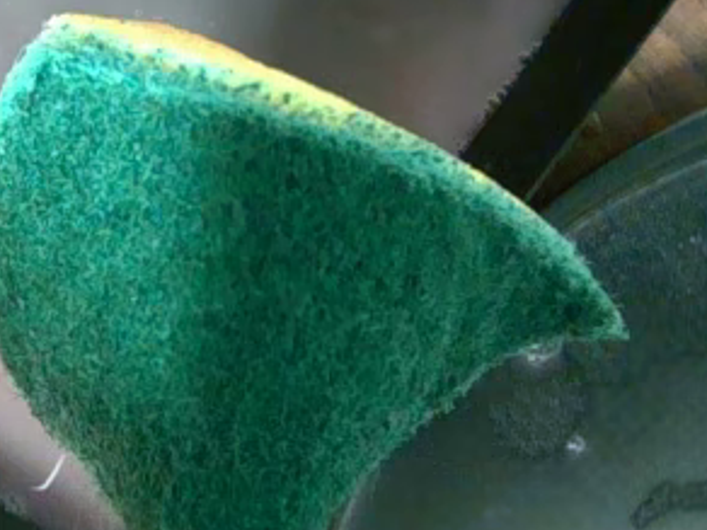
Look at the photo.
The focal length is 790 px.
How much distance separates the camera from the spot at pixel (102, 436) in cm? Answer: 6.6 centimetres.
Which has the lower depth value, the spot at pixel (221, 388) or the spot at pixel (37, 431)? Answer: Going with the spot at pixel (221, 388).
What depth would a depth sensor at the camera report for the spot at pixel (613, 35) in cm? Answer: Roughly 20.3 centimetres from the viewpoint.
